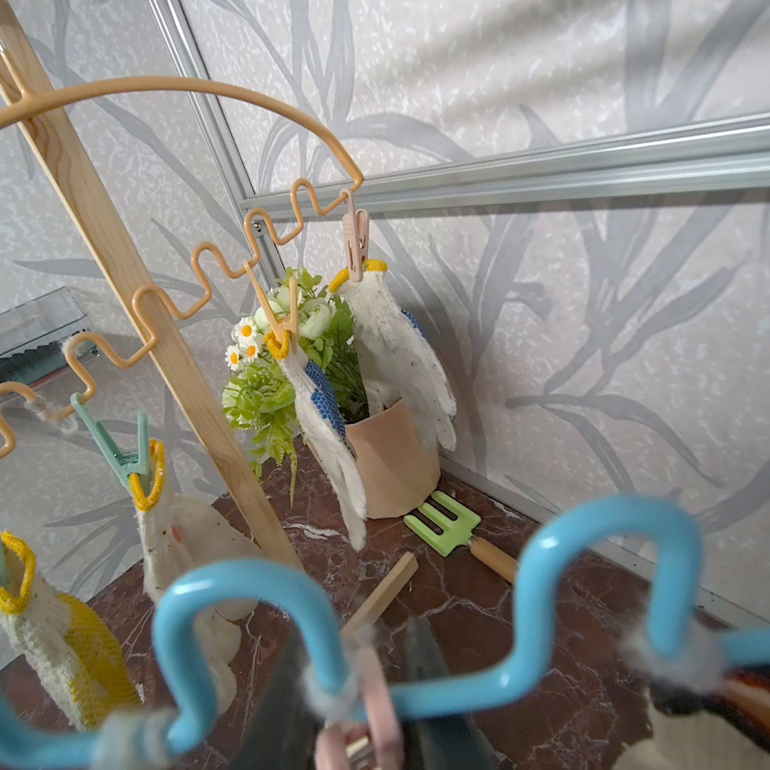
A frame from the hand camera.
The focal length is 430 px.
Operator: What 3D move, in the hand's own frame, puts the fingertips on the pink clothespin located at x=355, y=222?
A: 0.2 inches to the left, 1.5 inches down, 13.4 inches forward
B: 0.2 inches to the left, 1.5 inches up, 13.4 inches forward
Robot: B: 0.2 inches to the left, 1.5 inches up, 13.4 inches forward
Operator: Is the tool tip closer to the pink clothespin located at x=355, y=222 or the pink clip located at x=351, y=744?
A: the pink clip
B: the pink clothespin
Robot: A: the pink clip
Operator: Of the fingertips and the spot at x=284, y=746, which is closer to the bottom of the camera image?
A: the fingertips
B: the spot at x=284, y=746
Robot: B: the spot at x=284, y=746
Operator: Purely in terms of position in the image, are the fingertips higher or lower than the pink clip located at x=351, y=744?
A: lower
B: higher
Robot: B: higher
